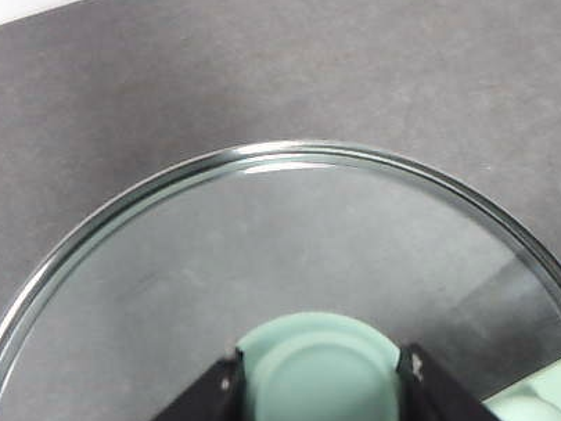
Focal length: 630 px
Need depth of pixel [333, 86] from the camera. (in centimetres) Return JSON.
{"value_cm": 45.0}

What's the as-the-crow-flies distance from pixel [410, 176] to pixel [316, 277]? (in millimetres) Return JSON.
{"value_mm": 221}

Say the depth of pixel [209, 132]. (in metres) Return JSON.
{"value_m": 0.432}

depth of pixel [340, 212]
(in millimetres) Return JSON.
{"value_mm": 403}

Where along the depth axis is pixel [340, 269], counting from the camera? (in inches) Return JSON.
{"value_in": 15.4}

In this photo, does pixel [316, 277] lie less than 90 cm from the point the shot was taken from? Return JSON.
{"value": true}

